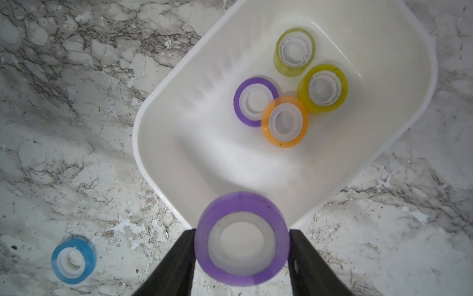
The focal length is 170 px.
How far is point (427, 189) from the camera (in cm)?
19.3
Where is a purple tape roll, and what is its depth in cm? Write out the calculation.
Pixel: (240, 202)
Endpoints: (195, 232), (289, 245)
Size in pixels = √((289 - 195)² + (245 - 232)²) = 95 px
Physical size ≈ 5.0 cm
Depth = focal length × physical size / size in pixels = 170 × 5.0 / 95 = 8.9 cm
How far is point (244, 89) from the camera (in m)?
0.193
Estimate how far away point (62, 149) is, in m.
0.217
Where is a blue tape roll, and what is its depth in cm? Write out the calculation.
Pixel: (68, 272)
Endpoints: (63, 242), (83, 280)
Size in pixels = √((83 - 63)² + (280 - 242)²) = 43 px
Physical size ≈ 5.3 cm
Depth = focal length × physical size / size in pixels = 170 × 5.3 / 43 = 21.0 cm
